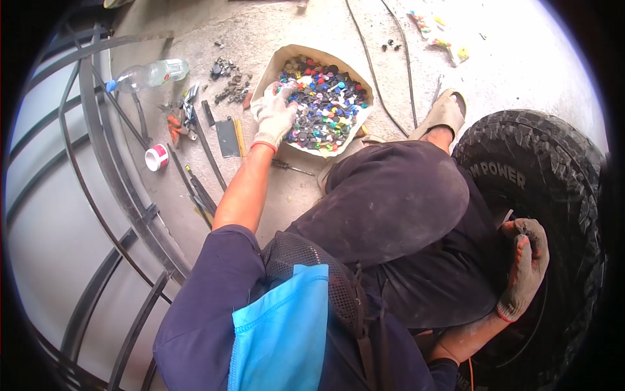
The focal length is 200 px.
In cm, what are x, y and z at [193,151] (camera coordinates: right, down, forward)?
(-48.5, -21.6, 70.9)

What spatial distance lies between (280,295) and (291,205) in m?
0.608

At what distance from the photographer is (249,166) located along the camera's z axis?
38.3 cm

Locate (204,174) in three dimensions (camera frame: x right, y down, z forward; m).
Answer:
(-0.451, -0.124, 0.764)

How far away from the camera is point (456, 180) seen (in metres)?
0.196

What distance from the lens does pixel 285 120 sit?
42.8 centimetres

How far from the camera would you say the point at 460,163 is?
404 millimetres

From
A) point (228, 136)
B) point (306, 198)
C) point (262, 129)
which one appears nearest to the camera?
point (262, 129)

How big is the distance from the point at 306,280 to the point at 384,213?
12.5cm

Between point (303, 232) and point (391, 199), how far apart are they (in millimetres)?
172

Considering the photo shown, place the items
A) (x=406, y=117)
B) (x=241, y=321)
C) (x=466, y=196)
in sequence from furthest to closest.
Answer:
(x=406, y=117)
(x=466, y=196)
(x=241, y=321)

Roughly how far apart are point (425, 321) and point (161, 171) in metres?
1.161

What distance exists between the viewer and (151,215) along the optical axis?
0.896 m

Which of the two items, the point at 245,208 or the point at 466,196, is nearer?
the point at 466,196

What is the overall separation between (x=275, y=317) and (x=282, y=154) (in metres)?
0.573

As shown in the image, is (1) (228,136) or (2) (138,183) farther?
(2) (138,183)

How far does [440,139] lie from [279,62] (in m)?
0.496

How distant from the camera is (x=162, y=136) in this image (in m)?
0.669

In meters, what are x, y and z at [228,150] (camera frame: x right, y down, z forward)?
(-0.301, -0.196, 0.674)

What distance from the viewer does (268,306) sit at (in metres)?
0.156

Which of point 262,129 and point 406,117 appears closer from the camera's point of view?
point 262,129

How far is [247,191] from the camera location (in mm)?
361

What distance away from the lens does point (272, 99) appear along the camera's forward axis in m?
0.419
